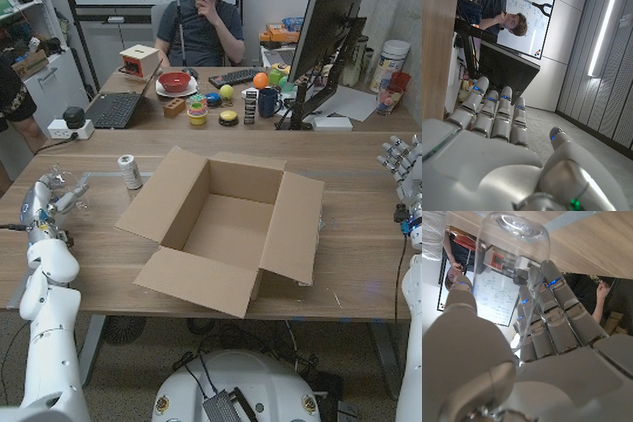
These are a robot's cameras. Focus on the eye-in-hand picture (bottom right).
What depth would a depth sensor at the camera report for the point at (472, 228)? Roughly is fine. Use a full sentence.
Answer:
From the viewpoint of this photo, the point at (472, 228) is 0.4 m away.
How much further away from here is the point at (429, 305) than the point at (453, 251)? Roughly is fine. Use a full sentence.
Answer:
The depth gap between the point at (453, 251) and the farther point at (429, 305) is 0.6 m.
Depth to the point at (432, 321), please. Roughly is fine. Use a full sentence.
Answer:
The depth at the point at (432, 321) is 2.0 m.
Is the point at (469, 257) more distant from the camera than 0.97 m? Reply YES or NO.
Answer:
YES
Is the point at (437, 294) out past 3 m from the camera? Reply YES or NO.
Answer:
NO
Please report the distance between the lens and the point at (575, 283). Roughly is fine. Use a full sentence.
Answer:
From the lens, the point at (575, 283) is about 1.3 m away.
